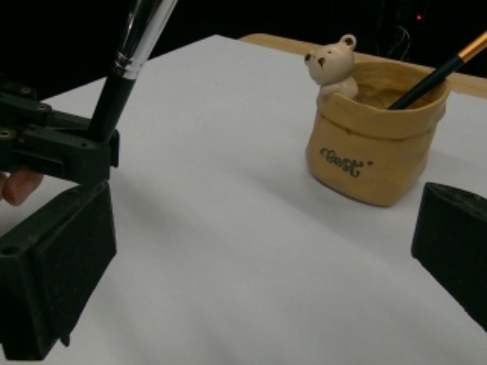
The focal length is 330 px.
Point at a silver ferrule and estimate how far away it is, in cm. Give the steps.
Pixel: (143, 37)
Edge pixels: (126, 28), (155, 41)
Span in pixels = √((155 - 126)² + (41 - 28)²) = 32 px
Real span ≈ 1.2 cm
Depth = focal length · real span / span in pixels = 330 · 1.2 / 32 = 12.4 cm
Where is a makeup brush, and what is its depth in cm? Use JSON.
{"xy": [404, 101], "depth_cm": 21.2}
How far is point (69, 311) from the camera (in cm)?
7.0
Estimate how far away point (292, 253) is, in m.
0.210
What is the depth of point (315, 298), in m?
0.184
